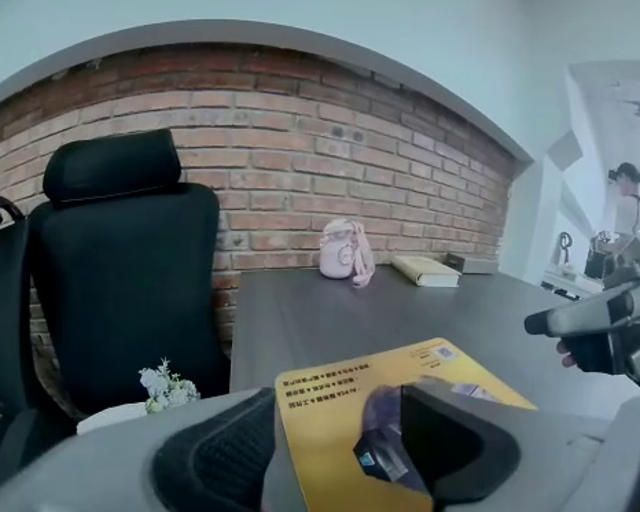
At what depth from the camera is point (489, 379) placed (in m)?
0.201

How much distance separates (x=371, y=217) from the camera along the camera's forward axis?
0.721 m

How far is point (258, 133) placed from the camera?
1.825 feet

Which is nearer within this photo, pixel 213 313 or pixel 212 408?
pixel 212 408

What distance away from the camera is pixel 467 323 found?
1.175ft

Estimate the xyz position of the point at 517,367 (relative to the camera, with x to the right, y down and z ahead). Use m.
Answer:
(0.315, 0.167, 0.215)

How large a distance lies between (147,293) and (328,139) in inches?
25.47

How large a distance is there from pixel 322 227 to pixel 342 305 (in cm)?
31.6

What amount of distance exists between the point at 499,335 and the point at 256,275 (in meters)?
0.623

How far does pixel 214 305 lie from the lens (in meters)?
0.613

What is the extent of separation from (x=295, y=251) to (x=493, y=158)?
1.133 meters

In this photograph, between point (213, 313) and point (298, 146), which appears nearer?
point (213, 313)

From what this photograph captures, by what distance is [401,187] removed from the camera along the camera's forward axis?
28.77 inches

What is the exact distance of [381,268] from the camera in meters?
0.736

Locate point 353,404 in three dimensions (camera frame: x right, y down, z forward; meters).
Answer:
(0.035, 0.159, 0.186)

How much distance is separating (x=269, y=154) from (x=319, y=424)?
636mm

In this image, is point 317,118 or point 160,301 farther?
point 317,118

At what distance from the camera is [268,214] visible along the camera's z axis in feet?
2.014

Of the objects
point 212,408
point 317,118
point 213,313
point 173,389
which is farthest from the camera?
point 317,118

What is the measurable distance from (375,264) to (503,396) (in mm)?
619

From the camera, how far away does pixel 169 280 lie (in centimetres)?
43.9

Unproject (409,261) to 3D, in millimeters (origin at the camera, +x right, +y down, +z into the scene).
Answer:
(315, 14, 688)

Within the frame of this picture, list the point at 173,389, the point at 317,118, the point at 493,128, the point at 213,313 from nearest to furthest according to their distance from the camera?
the point at 173,389 → the point at 213,313 → the point at 317,118 → the point at 493,128
